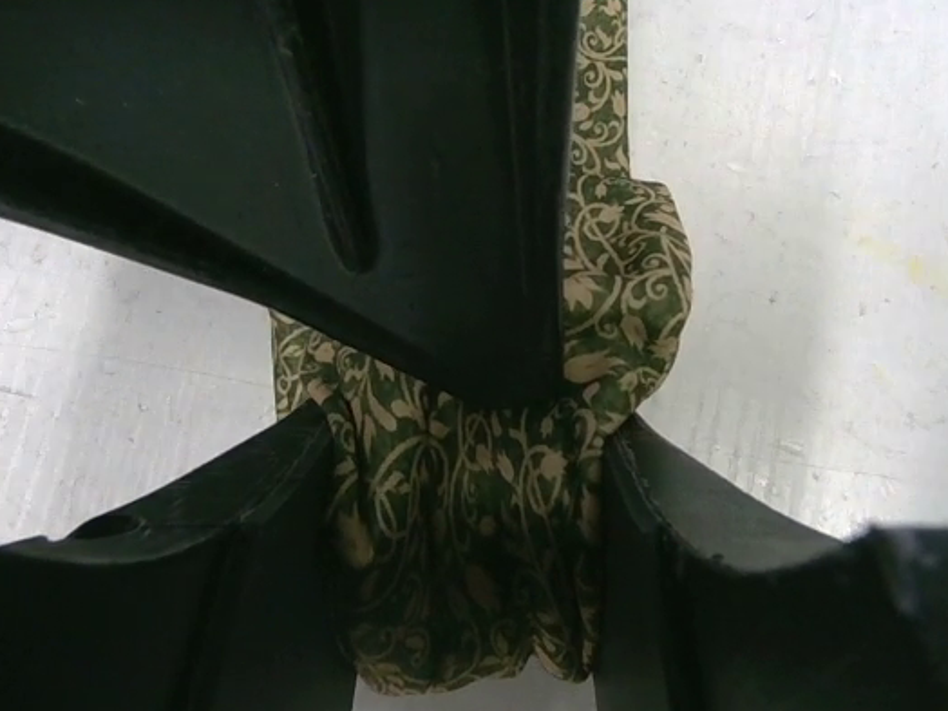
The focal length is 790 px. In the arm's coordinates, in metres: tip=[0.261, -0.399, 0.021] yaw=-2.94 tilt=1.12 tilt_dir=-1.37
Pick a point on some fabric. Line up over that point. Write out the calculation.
Fabric: pixel (464, 514)
Where the gripper would land: (480, 388)
Gap right in the image ≈ -0.001 m
Gap up in the image ≈ -0.023 m
Image right, in the arm's axes = (cos(yaw), sin(yaw)) = (cos(-2.94), sin(-2.94)) = (-0.980, -0.200)
Image up, in the arm's axes = (-sin(yaw), cos(yaw)) = (0.200, -0.980)
Move = gap right * image right + gap up * image up = -0.001 * (-0.980, -0.200) + (-0.023) * (0.200, -0.980) = (-0.004, 0.023) m
New position = tip + move = (0.261, -0.399) + (-0.004, 0.023) = (0.257, -0.376) m
Distance to move = sqrt((-0.004)^2 + 0.023^2) = 0.023 m
Lined up to begin with (within 0.02 m)? 0.023 >= 0.02, so no
